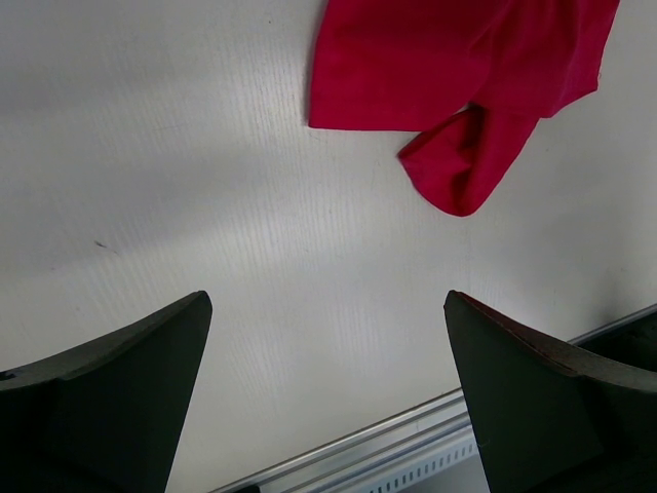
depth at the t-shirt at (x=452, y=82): 0.270 m.
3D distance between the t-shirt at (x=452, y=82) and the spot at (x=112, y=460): 0.275 m.
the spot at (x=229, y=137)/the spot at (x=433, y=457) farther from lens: The spot at (x=433, y=457).
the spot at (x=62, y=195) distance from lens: 0.246 m.
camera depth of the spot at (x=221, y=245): 0.296 m.
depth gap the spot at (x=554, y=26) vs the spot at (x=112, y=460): 0.196 m.
